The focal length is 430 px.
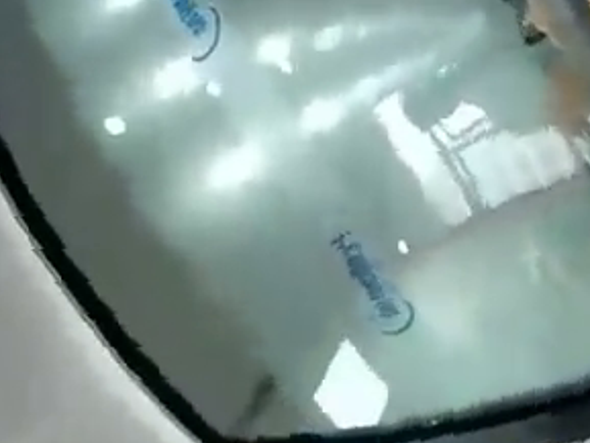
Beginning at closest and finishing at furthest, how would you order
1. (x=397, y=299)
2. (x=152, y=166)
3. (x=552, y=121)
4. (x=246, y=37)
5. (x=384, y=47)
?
(x=552, y=121) < (x=384, y=47) < (x=246, y=37) < (x=397, y=299) < (x=152, y=166)

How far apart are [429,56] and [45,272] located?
1393mm

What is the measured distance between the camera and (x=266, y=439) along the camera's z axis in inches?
51.60

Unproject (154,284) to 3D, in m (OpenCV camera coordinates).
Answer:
(-0.406, 0.167, 1.172)

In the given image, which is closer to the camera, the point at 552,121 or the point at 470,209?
the point at 552,121

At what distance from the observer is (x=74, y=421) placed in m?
1.26

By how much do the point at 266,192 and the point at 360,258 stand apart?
0.23 meters

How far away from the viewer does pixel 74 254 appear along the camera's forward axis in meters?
1.33

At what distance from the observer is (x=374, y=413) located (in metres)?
1.01

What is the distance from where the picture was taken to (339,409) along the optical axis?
41.89 inches

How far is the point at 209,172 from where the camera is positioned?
895 mm

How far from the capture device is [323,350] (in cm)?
97.9

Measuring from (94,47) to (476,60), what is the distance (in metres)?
0.84

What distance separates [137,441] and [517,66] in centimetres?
162.0

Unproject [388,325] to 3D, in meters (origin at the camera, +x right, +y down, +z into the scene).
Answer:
(0.192, 0.217, 0.862)

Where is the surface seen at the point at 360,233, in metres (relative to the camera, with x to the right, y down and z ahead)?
(0.122, 0.023, 0.797)

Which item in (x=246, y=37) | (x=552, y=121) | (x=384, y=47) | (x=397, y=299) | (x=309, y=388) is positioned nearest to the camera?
(x=552, y=121)

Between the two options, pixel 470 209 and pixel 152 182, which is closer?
pixel 470 209

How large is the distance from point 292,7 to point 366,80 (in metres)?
0.18

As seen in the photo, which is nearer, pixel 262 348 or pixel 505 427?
pixel 505 427

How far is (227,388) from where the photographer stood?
1.26 metres

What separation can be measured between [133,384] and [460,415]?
1129 mm

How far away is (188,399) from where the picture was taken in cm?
141.0
